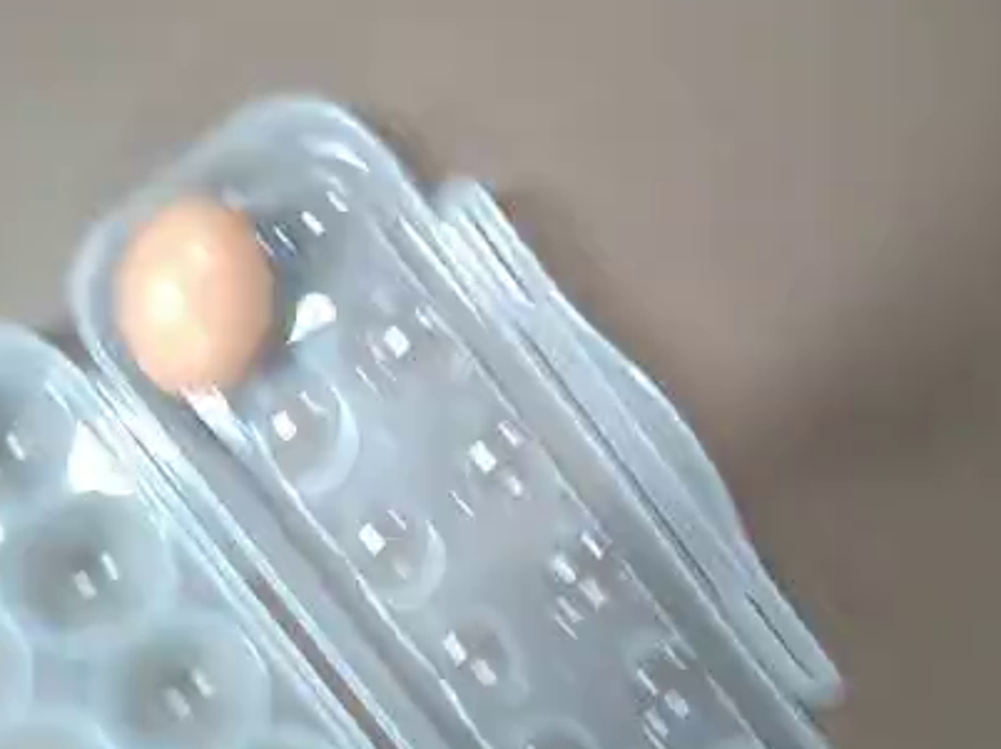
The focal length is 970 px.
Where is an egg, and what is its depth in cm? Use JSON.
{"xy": [195, 304], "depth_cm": 27.4}
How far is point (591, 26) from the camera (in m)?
0.302
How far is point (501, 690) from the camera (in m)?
0.320
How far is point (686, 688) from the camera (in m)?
0.322
